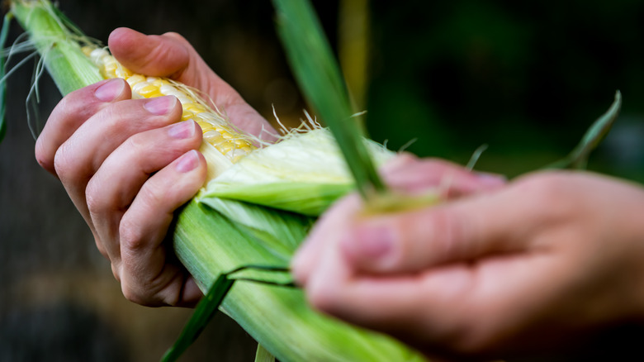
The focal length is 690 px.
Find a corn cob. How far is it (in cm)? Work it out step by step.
Position in the image: (187, 100)
Endpoints: (82, 47), (251, 150)
Size in pixels = √((251 − 82)² + (150 − 47)²) = 198 px
True size ≈ 8.5 cm
Depth = focal length × true size ÷ size in pixels = 690 × 8.5 ÷ 198 = 29.6 cm
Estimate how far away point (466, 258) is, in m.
0.156
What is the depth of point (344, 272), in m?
0.153
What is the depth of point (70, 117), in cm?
27.8
